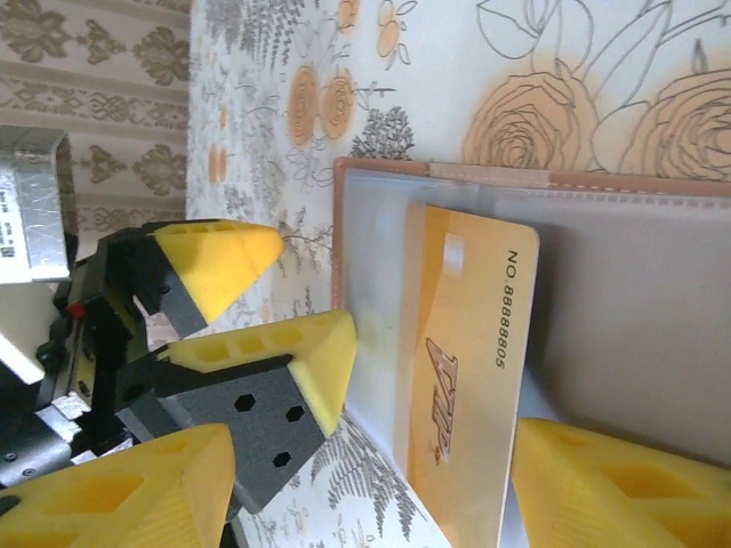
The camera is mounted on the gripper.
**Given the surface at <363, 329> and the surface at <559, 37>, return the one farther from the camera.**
The surface at <363, 329>

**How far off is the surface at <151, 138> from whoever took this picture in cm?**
58.1 cm

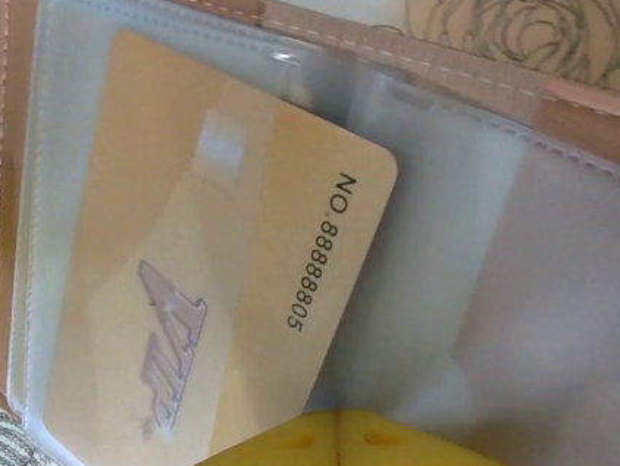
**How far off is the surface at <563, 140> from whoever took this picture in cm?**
7.3 cm

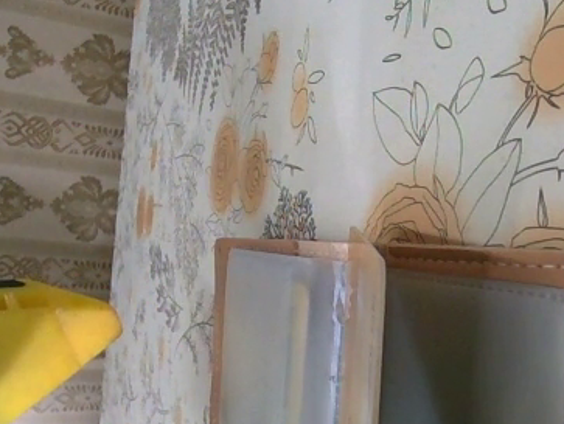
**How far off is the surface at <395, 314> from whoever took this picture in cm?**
11.7 cm

